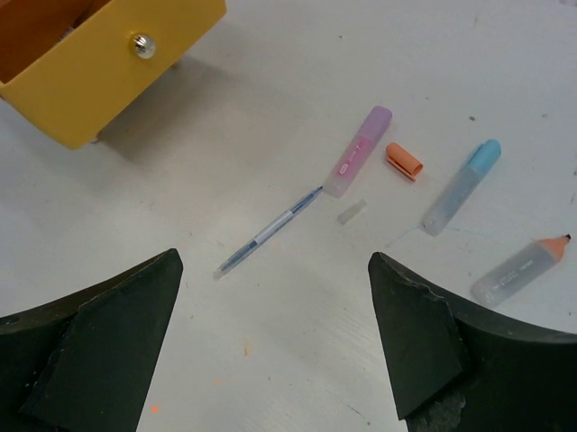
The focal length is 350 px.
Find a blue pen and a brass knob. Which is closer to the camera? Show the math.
Blue pen: at (287, 216), depth ≈ 36.9 cm
Brass knob: at (145, 45), depth ≈ 31.1 cm
Comparison: 31.1 < 36.9
Answer: brass knob
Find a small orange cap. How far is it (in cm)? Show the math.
Position in the image: (401, 159)
Endpoints: (386, 147), (418, 173)
Size in the image = √((418 - 386)² + (173 - 147)²) = 41 px
Real size ≈ 4.3 cm
Distance = focal length · real size / size in the image = 350 · 4.3 / 41 = 36.7 cm
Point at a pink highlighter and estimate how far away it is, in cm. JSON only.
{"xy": [377, 121], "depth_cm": 38.8}
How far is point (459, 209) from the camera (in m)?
0.349
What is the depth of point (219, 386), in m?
0.315
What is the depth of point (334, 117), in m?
0.419
